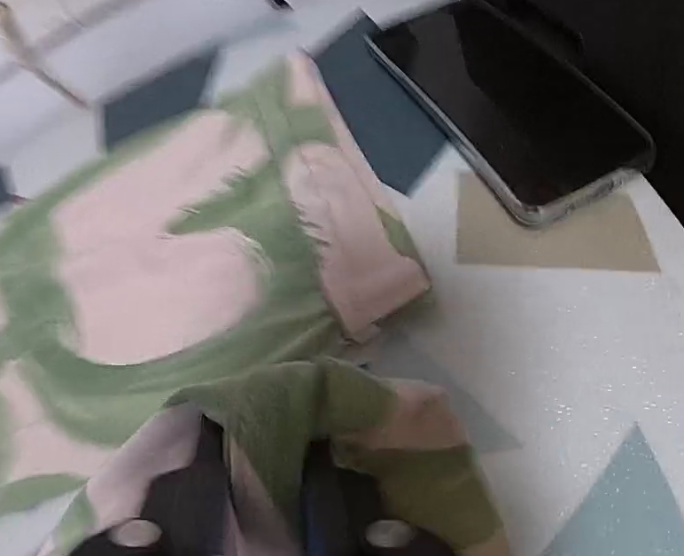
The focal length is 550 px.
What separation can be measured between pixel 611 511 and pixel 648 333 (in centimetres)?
6.0

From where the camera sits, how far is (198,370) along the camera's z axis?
0.20m

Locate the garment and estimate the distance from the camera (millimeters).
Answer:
(127, 287), 226 millimeters

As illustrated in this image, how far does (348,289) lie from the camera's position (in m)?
0.19

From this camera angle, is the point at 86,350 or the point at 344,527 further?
the point at 86,350

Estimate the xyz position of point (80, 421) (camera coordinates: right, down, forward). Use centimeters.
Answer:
(-10.4, 5.8, 19.8)

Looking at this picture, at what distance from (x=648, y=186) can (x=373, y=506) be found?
0.18m

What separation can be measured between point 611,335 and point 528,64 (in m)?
0.13

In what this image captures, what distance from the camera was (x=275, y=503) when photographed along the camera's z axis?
0.09m

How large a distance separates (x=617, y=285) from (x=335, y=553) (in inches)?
5.90

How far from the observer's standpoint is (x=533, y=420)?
16.3 centimetres

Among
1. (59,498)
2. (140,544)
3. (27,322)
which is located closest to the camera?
(140,544)

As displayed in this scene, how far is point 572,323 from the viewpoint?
176 mm

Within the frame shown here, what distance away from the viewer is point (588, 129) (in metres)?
0.20

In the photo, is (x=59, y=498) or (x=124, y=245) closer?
(x=59, y=498)

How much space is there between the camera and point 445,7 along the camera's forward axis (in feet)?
0.90

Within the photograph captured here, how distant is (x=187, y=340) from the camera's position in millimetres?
204

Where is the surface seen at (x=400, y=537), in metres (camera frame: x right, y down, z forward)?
(0.009, 0.037, 0.073)
